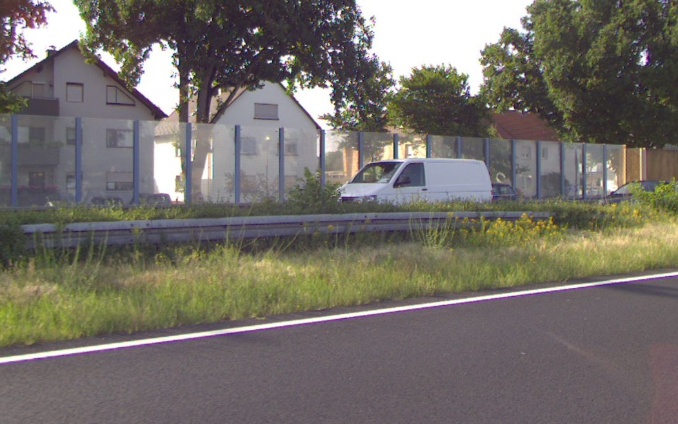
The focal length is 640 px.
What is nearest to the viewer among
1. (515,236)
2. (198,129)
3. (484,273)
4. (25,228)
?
(25,228)

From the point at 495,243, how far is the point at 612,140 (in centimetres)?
3624

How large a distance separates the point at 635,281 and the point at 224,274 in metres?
5.50

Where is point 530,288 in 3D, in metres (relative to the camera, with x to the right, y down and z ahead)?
(2.30, 0.88, 8.06)

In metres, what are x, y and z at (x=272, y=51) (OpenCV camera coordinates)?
(-2.87, -6.66, 26.86)

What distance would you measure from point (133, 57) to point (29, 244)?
19947 mm

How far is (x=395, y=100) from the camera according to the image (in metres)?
34.0

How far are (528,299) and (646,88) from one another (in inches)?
1505

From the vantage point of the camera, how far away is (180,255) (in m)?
7.05

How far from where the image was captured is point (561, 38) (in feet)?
133

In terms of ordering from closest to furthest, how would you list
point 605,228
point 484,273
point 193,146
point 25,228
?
point 25,228, point 484,273, point 605,228, point 193,146

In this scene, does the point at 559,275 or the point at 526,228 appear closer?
the point at 559,275

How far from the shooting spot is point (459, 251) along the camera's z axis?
381 inches

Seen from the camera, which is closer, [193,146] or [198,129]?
[198,129]

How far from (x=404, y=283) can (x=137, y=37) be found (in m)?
21.7

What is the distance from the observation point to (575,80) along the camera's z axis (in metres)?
41.0

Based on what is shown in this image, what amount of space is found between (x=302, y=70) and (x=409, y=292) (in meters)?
26.6

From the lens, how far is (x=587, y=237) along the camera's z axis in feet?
37.7

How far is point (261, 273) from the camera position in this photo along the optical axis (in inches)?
293

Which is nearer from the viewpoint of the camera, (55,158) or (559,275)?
(559,275)

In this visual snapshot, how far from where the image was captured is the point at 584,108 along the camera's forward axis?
42298 millimetres

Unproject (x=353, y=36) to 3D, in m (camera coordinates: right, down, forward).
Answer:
(0.62, -7.28, 27.20)

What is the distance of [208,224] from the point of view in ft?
29.8
